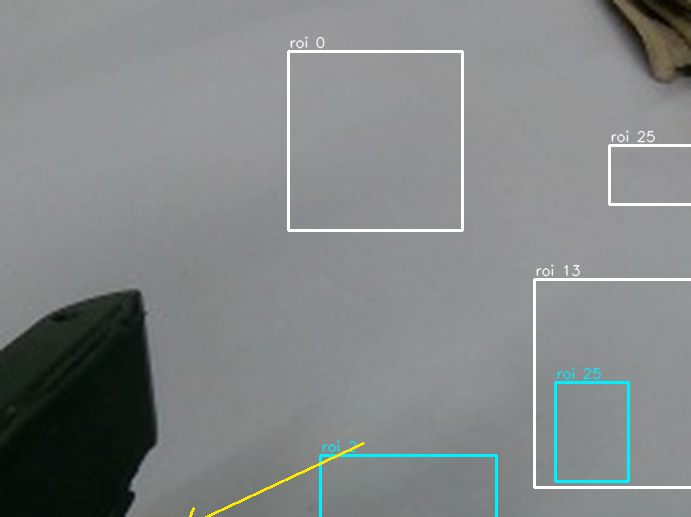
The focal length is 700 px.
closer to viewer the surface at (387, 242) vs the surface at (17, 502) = The surface at (17, 502)
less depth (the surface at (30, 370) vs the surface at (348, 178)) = The surface at (30, 370)
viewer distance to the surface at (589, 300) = 15.3 centimetres
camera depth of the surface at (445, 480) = 12.6 centimetres
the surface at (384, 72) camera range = 20.1 centimetres
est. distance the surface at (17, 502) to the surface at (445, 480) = 8.0 centimetres
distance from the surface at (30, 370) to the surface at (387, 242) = 9.9 centimetres
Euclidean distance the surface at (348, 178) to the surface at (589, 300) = 6.5 centimetres
